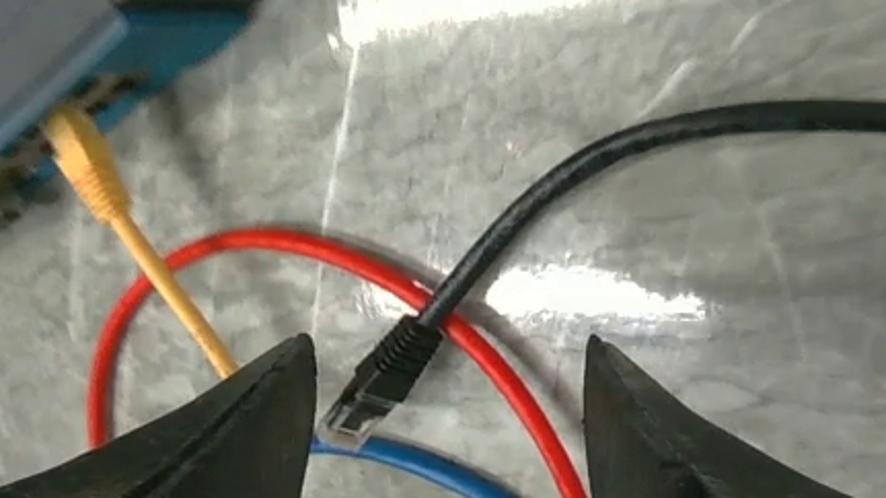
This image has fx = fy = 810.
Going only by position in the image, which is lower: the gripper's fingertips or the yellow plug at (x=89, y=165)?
The gripper's fingertips.
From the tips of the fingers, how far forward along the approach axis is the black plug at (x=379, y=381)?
~27 mm.
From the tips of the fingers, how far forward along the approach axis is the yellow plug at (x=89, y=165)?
~80 mm.
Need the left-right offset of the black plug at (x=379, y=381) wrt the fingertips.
19 mm left.
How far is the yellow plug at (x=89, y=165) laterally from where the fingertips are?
102 mm left.
